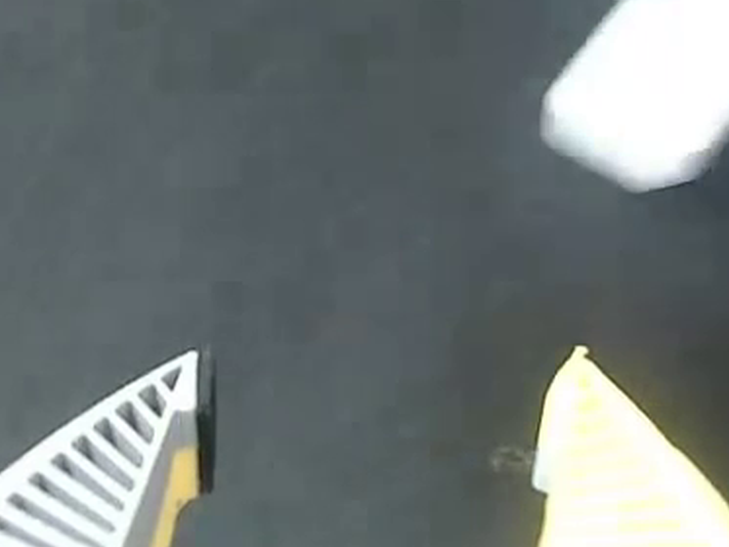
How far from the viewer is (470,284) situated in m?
0.213

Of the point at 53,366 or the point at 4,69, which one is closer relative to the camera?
the point at 53,366

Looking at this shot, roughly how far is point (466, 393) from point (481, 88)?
3.01 inches

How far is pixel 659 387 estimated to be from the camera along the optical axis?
0.660 ft

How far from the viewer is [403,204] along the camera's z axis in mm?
221

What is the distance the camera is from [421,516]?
7.84 inches

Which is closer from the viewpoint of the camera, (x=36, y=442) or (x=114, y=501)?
(x=114, y=501)

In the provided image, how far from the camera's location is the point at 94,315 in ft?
0.731

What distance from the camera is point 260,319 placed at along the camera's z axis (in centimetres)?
21.7

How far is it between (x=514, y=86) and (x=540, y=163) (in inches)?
0.84

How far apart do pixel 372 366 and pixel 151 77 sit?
103 millimetres

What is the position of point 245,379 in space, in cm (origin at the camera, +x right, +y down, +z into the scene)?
(-2.9, 2.6, 21.3)

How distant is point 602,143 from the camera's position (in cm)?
20.1

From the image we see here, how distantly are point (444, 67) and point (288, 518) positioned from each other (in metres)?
0.118

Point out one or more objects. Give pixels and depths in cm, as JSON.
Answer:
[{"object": "socket", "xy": [694, 55], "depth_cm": 20.2}]

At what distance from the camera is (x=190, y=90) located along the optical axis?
239 mm

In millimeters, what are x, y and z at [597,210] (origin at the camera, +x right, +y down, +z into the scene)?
(53, -15, 214)
